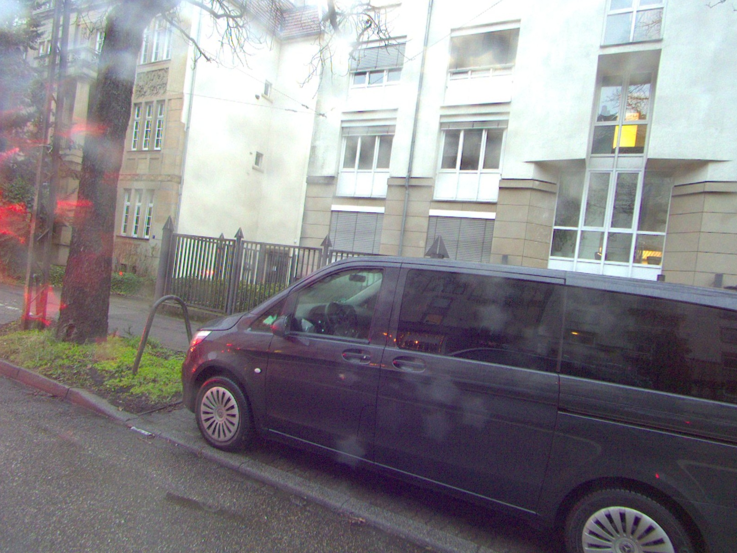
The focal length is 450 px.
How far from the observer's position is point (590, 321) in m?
2.77

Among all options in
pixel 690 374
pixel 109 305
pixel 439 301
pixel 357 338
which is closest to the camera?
pixel 690 374

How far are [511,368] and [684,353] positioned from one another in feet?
3.10

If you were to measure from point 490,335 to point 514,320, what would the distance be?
182mm

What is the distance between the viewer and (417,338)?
3.24 m

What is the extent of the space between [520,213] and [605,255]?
261cm

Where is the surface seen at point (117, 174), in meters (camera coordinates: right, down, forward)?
(-3.70, -1.44, 6.75)

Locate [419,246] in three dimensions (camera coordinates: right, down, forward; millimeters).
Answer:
(1681, -937, 14902)

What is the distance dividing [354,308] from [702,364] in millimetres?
3445

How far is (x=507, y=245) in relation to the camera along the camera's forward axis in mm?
13647

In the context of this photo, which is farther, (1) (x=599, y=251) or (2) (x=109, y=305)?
(1) (x=599, y=251)

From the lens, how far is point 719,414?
94.3 inches

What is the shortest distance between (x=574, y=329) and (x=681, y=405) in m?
0.66

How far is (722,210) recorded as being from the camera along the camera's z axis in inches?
447

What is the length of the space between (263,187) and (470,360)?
79.9 ft

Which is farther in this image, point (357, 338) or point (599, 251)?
point (599, 251)

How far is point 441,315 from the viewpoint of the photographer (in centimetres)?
314

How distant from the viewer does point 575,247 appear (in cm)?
1413

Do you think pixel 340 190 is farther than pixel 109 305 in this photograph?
Yes

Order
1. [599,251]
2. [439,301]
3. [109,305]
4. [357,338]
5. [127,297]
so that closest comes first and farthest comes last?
[439,301] → [357,338] → [109,305] → [599,251] → [127,297]

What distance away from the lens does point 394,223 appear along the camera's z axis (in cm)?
1539

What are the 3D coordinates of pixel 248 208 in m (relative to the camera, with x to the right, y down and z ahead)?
(-6.56, -3.55, 24.94)

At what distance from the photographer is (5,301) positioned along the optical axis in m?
10.8
